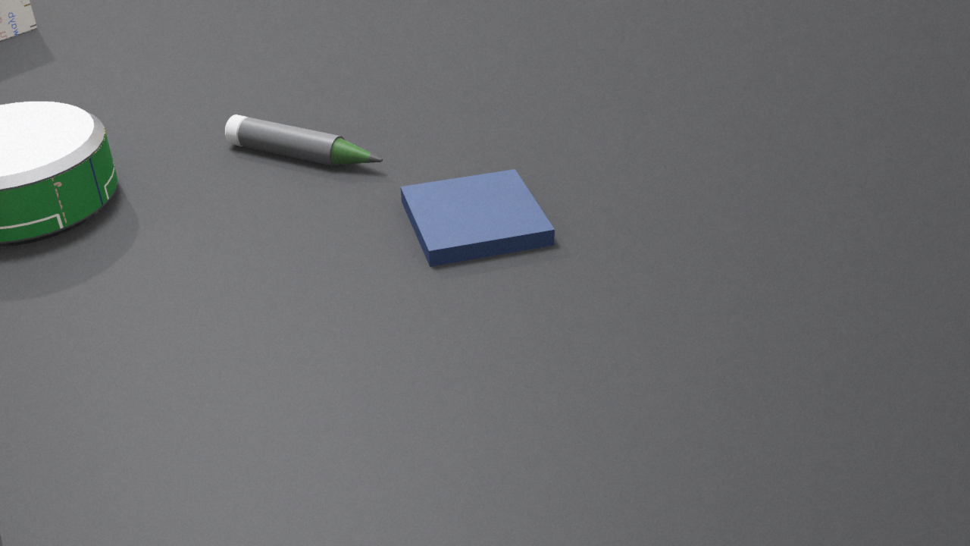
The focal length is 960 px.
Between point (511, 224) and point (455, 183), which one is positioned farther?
point (455, 183)

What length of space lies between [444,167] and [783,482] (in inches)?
9.60

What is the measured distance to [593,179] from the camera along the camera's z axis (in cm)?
47.8

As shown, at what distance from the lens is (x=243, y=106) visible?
1.803 feet

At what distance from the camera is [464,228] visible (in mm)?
426

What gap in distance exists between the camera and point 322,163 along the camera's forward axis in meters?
0.489

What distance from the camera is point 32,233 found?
0.429 meters

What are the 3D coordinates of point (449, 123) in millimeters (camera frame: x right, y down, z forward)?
(-19, -82, 529)

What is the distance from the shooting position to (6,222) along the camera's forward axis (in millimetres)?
422

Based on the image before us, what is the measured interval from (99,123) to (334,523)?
0.258 meters

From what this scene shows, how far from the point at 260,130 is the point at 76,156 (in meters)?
0.094

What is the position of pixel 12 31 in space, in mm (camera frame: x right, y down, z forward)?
(-313, -160, 637)

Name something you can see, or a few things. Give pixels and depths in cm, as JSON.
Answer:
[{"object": "marker", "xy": [295, 142], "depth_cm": 48.7}]

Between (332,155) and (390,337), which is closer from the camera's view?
(390,337)

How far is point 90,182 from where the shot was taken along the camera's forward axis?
1.448ft

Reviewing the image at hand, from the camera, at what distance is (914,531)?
29.8 centimetres

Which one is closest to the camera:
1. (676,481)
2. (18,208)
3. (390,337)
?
(676,481)

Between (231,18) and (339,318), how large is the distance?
35.6cm
